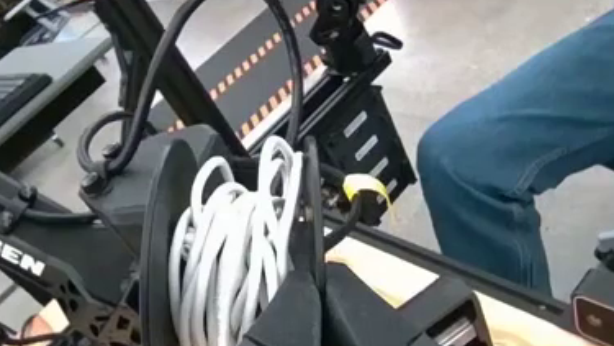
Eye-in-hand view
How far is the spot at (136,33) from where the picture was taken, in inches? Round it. 21
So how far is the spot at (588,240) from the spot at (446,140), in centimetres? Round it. 77
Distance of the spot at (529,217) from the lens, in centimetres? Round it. 69
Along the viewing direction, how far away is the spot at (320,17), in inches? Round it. 29
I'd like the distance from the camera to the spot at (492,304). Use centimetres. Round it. 43
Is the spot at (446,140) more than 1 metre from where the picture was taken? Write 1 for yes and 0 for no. 0
